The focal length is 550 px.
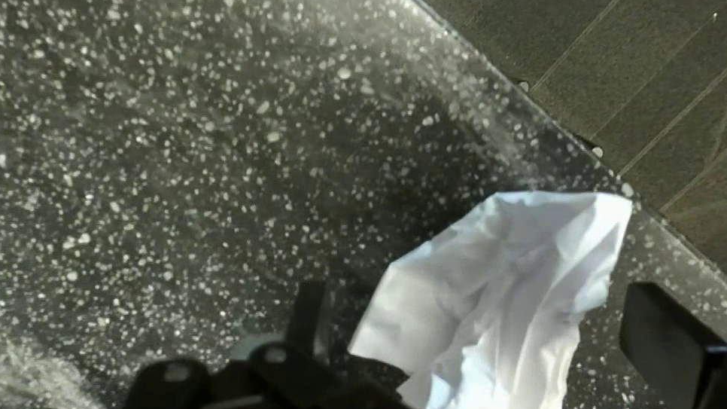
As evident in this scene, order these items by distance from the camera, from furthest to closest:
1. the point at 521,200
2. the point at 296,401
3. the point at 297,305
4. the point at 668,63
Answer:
the point at 668,63
the point at 521,200
the point at 297,305
the point at 296,401

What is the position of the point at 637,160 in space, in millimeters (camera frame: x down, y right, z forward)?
(-79, 501, 1003)

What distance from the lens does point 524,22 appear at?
96.5 cm

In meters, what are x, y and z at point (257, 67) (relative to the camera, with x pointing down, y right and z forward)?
(-0.045, -0.035, 0.183)

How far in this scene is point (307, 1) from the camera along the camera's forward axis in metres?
0.18

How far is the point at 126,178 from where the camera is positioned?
0.20m

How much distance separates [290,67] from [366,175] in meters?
0.04

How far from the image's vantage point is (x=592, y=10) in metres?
0.95

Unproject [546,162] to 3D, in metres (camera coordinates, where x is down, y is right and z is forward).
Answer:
(-0.014, 0.060, 0.180)

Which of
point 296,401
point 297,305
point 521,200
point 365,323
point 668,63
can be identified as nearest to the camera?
point 296,401

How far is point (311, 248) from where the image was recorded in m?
0.20

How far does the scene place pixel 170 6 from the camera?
18.2 cm

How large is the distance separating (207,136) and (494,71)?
0.10 metres

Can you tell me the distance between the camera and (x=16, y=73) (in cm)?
19.4

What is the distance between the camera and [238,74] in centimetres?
18.5

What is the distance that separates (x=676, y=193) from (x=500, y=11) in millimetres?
465

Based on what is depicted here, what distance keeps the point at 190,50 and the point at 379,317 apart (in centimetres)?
11.2

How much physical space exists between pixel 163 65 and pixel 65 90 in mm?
37

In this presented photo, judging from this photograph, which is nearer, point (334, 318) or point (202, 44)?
point (202, 44)

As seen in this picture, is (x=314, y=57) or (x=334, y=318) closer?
(x=314, y=57)

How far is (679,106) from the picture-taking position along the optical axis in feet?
3.19

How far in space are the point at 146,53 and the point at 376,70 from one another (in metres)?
0.08

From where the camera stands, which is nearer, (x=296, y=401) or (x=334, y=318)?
(x=296, y=401)
